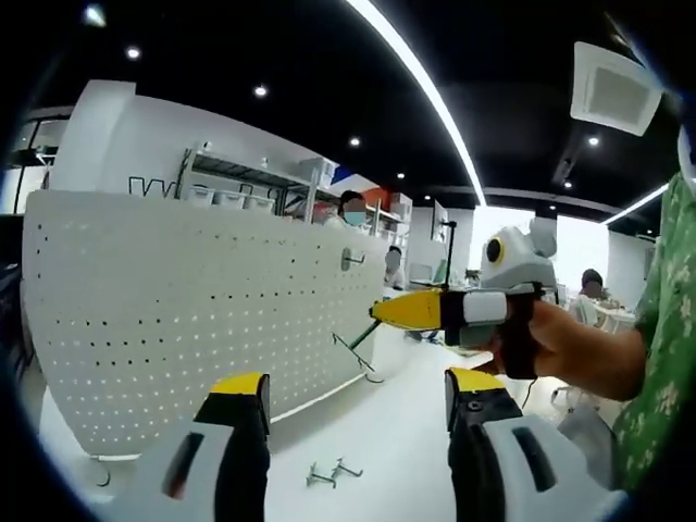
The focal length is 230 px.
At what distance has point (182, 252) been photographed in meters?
0.214

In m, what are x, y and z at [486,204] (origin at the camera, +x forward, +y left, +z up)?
(4.923, -3.333, 1.543)

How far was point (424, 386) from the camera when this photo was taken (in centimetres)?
54.2

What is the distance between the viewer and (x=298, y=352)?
1.263ft

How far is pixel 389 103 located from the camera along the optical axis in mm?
2332

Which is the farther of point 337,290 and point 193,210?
point 337,290

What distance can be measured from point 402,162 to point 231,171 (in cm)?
324.0

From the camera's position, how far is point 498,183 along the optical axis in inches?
156.82

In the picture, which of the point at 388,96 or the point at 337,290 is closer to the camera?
the point at 337,290

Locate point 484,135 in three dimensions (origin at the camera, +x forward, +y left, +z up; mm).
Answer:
(2505, -1875, 1879)

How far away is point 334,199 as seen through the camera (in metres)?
3.284

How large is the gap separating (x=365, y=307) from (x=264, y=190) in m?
2.803

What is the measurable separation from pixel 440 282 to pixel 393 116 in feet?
7.460

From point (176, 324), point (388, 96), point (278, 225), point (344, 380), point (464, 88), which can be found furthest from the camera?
point (388, 96)

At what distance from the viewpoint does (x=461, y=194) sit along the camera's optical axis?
16.464 ft

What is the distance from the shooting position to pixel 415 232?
537.9cm

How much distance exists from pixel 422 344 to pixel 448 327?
0.782 metres
